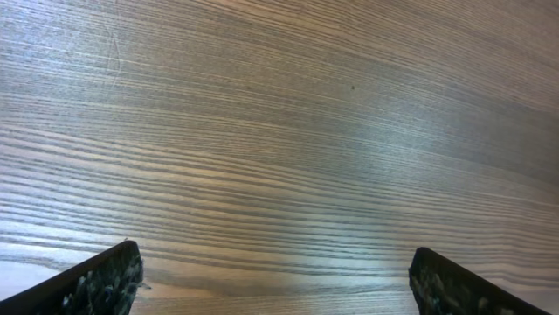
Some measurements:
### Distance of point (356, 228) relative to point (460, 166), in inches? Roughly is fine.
about 6 in

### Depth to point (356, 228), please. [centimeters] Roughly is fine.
about 32 cm

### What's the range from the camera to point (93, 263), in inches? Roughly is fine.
about 3 in

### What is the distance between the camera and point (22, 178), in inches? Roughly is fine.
about 9 in

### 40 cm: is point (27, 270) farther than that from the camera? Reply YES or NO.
NO

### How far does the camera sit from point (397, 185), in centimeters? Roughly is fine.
about 33 cm

